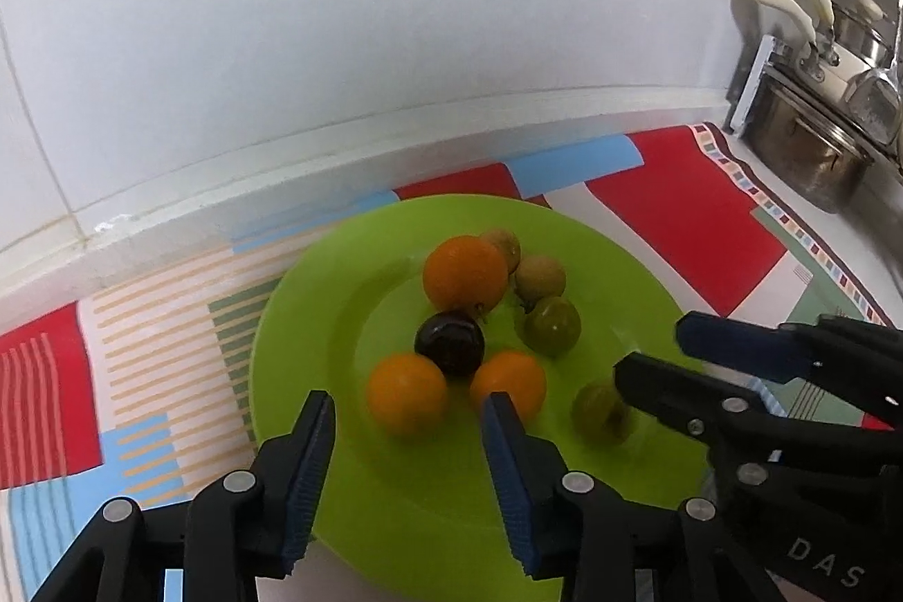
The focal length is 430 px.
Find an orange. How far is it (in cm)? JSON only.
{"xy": [407, 393], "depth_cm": 15.7}
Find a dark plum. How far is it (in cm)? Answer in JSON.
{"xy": [450, 342], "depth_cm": 17.7}
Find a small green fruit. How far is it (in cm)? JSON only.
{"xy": [598, 412], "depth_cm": 15.8}
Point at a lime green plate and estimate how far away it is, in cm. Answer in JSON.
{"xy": [386, 524], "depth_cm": 13.9}
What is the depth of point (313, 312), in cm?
19.9
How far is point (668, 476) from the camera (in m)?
0.147
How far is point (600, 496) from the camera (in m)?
0.071
